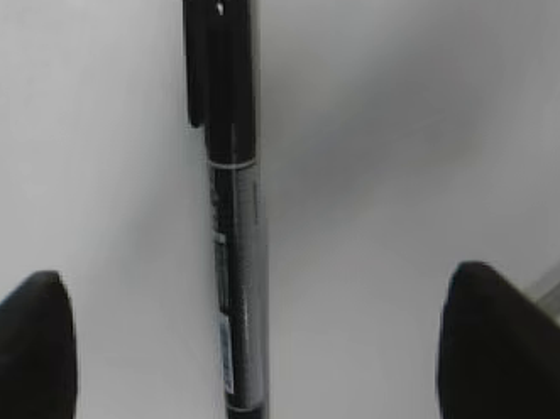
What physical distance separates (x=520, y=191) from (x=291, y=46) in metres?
0.060

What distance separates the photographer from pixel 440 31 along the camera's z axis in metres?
0.170

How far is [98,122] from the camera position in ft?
0.584

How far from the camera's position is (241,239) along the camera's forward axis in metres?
0.180

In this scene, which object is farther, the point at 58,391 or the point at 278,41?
the point at 278,41

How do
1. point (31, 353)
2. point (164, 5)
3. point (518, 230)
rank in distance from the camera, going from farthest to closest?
point (518, 230) > point (164, 5) > point (31, 353)

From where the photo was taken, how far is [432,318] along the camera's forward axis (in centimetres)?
19.8

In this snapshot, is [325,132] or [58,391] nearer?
[58,391]

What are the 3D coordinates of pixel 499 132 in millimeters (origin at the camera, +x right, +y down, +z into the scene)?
(47, -17, 179)

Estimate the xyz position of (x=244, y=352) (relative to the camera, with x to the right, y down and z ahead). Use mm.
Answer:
(-8, 33, 193)

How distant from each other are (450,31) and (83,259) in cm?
9.6

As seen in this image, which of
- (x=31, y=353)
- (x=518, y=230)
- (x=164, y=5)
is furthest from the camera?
(x=518, y=230)

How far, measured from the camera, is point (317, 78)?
174 millimetres

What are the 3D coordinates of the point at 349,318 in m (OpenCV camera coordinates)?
(0.016, 0.026, 0.198)

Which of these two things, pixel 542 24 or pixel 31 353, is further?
pixel 542 24

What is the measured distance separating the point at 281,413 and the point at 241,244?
0.052 meters

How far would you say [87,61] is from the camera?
0.566ft

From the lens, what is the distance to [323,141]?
0.589ft

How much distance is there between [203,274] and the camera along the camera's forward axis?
0.634 ft

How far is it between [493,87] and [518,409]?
0.096 metres

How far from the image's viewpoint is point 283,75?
174 millimetres

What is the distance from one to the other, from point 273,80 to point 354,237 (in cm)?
4.1

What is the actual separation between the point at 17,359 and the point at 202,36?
0.085 m
